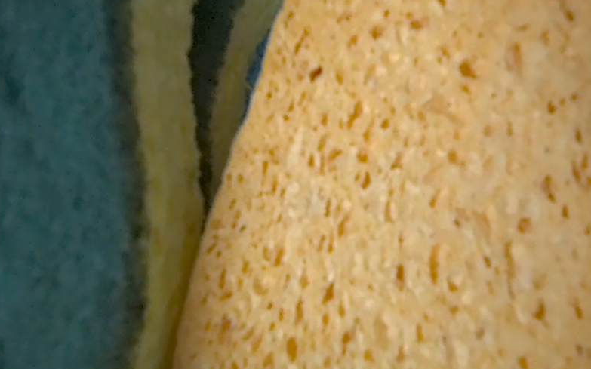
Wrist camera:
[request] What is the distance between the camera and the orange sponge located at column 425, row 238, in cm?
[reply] 7.4 centimetres.
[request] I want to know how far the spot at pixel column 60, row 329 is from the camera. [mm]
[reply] 70 millimetres.
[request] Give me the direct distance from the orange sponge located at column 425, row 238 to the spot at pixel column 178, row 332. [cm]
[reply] 4.0 centimetres.
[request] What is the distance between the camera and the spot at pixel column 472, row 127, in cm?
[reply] 7.4 centimetres.
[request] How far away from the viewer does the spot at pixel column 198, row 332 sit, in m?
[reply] 0.080 metres.
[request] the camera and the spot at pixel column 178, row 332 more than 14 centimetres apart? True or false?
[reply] False.
